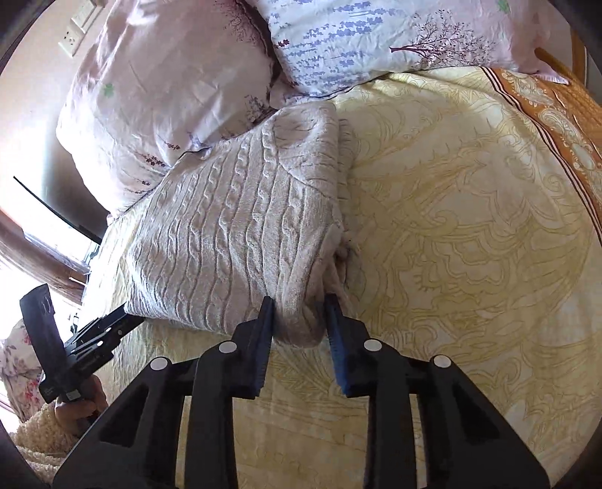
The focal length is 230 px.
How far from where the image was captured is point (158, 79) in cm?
20.4

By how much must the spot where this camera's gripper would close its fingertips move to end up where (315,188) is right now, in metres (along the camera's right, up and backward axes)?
(0.008, 0.069, -0.002)

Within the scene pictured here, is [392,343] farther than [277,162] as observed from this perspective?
No

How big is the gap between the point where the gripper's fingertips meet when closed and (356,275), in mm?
41

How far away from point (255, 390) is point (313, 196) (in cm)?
10.2

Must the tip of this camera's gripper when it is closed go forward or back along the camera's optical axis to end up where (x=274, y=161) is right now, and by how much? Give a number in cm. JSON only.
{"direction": "forward", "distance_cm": 3.5}

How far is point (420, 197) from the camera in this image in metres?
0.14

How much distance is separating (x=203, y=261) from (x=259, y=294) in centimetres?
5.4

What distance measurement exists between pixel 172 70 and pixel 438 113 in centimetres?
31.7

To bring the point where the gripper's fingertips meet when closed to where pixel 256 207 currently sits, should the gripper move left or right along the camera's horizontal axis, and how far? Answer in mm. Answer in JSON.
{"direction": "left", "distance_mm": 29}

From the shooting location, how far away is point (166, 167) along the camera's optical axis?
1.137 feet

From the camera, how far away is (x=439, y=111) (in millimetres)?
170

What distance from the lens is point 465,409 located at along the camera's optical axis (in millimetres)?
42

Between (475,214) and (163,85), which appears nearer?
(475,214)

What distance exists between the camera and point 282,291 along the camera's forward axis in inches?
4.46

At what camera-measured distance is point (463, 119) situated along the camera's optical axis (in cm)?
15.3

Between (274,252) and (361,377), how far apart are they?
80 millimetres

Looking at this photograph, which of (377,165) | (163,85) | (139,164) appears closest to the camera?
(377,165)

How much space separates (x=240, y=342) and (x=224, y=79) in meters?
0.30

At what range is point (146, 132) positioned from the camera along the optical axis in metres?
0.27

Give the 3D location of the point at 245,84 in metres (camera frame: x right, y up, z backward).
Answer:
(-0.070, 0.210, -0.247)

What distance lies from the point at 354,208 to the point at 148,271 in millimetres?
181

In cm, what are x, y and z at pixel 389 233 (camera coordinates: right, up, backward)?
(5.9, 0.7, -14.3)

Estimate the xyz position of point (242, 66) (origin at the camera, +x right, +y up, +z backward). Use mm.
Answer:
(-72, 229, -226)

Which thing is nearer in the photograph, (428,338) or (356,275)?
(428,338)

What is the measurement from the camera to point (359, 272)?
14.1cm

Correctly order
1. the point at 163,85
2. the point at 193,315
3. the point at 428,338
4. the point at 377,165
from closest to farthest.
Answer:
the point at 428,338 → the point at 193,315 → the point at 377,165 → the point at 163,85
